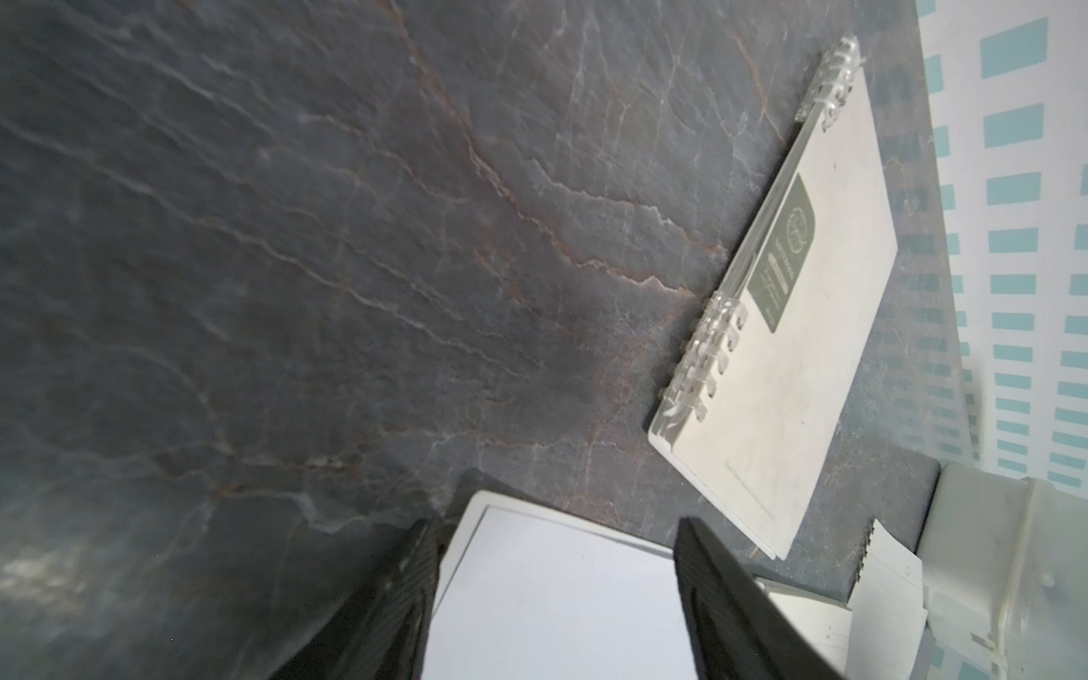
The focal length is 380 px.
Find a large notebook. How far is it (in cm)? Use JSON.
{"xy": [746, 419], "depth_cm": 16.3}
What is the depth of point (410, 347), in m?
0.089
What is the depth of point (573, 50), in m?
0.106
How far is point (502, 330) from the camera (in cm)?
10.3
